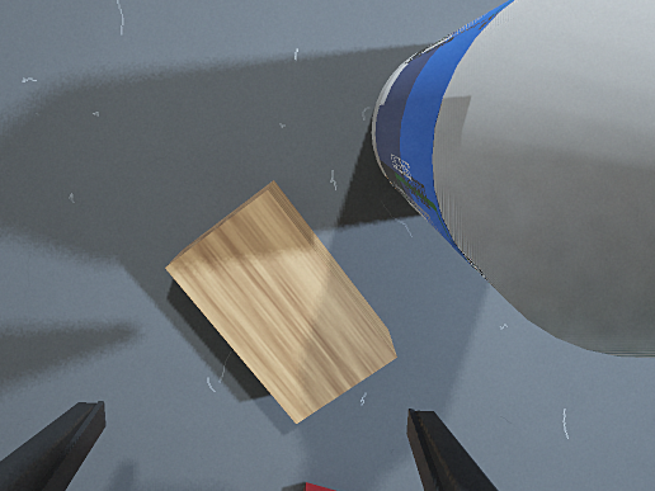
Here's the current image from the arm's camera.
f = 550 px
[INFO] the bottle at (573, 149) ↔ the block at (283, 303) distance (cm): 14.8
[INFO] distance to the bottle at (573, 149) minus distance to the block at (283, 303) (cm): -13.7
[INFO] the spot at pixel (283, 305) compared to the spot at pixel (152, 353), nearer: spot at pixel (283, 305)
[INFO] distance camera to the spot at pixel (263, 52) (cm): 20.7
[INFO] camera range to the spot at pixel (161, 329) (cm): 23.3
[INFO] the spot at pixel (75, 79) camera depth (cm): 20.8
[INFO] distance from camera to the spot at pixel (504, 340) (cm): 23.7
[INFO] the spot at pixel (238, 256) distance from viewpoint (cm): 19.8
